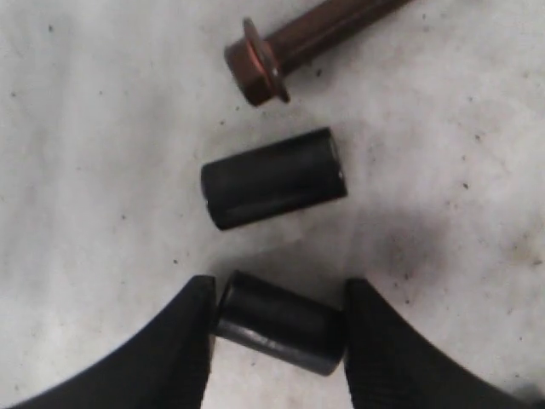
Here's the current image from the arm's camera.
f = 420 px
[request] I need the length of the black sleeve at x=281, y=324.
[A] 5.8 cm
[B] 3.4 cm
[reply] B
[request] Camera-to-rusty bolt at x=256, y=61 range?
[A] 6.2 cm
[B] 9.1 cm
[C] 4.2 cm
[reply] B
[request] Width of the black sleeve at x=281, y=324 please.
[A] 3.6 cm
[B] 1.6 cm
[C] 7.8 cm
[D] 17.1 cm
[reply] B
